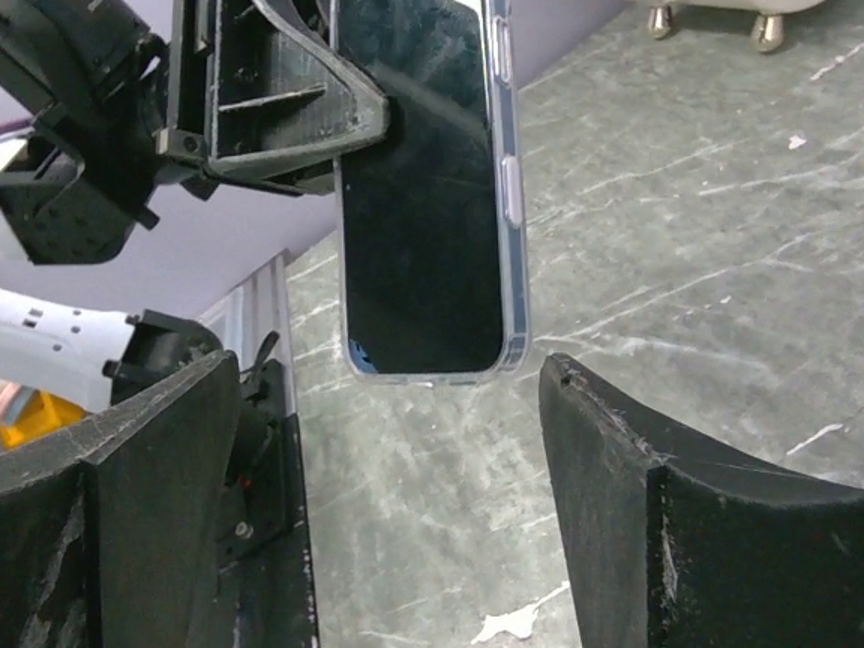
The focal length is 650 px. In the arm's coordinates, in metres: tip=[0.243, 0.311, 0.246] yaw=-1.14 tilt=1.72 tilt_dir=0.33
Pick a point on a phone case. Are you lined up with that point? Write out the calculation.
Phone case: pixel (498, 56)
Where the gripper would land if lowered straight down: below the picture
Offset right in the picture ~ 0.048 m
Offset up in the picture ~ 0.078 m
Picture right, in the arm's axes = (cos(yaw), sin(yaw)) = (cos(-1.14), sin(-1.14)) = (0.418, -0.909)
Picture up, in the arm's axes = (-sin(yaw), cos(yaw)) = (0.909, 0.418)
Move = offset right * picture right + offset up * picture up = 0.048 * (0.418, -0.909) + 0.078 * (0.909, 0.418) = (0.091, -0.011) m
Goal = tip + move = (0.243, 0.311) + (0.091, -0.011) = (0.334, 0.300) m
Length of the move = sqrt(0.091**2 + (-0.011)**2) = 0.092 m
Lined up (within 0.02 m)? 0.092 >= 0.02, so no
